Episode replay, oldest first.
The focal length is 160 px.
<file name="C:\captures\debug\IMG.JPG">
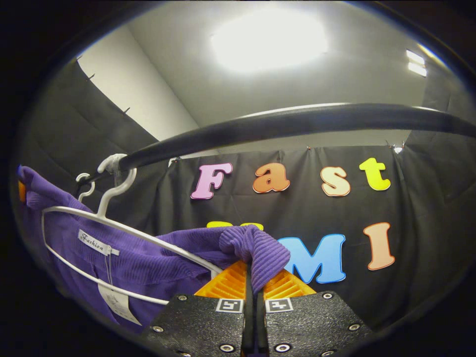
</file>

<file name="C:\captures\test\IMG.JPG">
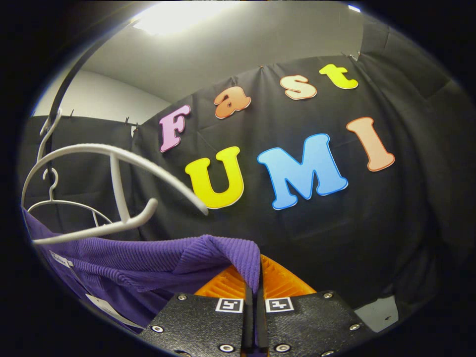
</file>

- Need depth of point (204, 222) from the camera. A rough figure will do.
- Roughly 74 centimetres from the viewpoint.
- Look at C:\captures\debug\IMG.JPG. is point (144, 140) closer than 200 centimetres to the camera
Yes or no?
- Yes
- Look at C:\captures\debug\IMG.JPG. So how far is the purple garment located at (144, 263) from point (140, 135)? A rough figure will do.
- 130 centimetres
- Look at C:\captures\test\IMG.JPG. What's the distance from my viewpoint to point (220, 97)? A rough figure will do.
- Roughly 86 centimetres.
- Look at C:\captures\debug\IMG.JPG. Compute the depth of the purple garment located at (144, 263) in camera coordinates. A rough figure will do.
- 13 centimetres from the camera.
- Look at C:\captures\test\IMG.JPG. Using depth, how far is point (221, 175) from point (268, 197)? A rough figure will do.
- I'd say 25 centimetres.
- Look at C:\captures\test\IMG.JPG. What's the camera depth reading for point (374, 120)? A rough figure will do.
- The depth is 50 centimetres.
